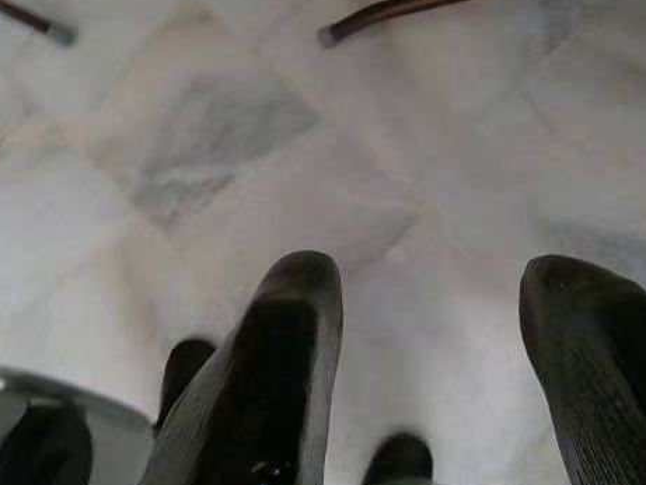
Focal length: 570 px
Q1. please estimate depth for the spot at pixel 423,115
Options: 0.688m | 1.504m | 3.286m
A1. 0.688m

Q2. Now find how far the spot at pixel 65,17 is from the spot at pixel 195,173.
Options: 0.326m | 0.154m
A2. 0.326m

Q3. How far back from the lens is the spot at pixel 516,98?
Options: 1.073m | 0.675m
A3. 0.675m

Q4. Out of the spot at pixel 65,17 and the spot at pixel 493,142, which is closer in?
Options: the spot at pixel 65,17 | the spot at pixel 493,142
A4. the spot at pixel 493,142

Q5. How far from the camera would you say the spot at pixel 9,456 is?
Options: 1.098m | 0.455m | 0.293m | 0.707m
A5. 0.293m

